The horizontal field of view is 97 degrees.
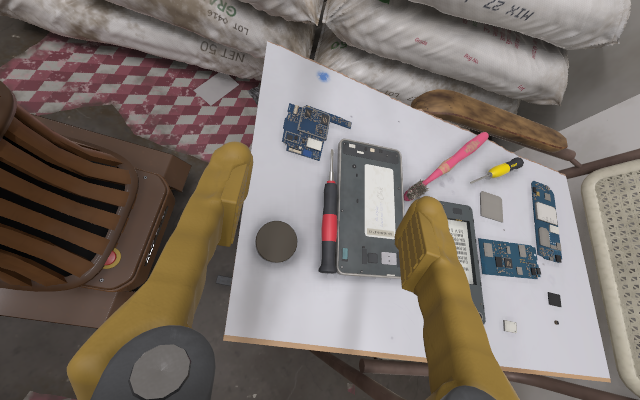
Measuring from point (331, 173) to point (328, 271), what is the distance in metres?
0.10

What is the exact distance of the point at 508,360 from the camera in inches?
12.10

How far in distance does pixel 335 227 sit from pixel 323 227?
1.2 centimetres

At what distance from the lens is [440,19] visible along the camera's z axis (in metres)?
0.75

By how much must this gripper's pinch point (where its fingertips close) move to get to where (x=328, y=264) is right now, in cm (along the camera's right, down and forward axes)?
(0.3, 6.0, 12.4)

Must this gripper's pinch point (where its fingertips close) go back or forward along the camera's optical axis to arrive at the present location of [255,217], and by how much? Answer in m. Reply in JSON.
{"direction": "forward", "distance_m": 0.130}

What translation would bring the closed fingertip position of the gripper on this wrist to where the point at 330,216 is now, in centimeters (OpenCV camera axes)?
(0.6, 1.7, 13.8)

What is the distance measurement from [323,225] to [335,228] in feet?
0.04

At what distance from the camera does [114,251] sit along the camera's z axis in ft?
2.10

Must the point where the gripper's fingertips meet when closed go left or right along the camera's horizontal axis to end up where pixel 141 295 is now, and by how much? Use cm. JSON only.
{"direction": "left", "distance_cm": 4.3}

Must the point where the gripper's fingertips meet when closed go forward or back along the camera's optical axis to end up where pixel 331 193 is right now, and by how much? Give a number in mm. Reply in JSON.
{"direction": "forward", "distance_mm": 145}

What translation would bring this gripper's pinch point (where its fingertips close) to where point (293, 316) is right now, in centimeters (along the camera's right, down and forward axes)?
(-2.8, 10.5, 11.6)

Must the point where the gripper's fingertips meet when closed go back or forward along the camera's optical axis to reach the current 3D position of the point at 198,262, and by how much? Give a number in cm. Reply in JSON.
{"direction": "back", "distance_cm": 6.2}

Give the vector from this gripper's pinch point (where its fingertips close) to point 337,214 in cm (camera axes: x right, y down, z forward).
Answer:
(1.3, 1.6, 15.0)

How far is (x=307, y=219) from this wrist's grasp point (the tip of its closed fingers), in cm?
14.8

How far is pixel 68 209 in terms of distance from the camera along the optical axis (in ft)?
1.82

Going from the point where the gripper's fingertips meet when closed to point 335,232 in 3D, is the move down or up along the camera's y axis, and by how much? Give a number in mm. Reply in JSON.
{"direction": "down", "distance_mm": 32}

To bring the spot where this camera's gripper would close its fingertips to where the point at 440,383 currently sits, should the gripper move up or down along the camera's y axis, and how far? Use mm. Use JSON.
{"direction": "down", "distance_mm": 51}

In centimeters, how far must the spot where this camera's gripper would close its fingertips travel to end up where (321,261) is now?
14.3

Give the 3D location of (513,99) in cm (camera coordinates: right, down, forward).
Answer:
(72.4, -37.6, 106.1)
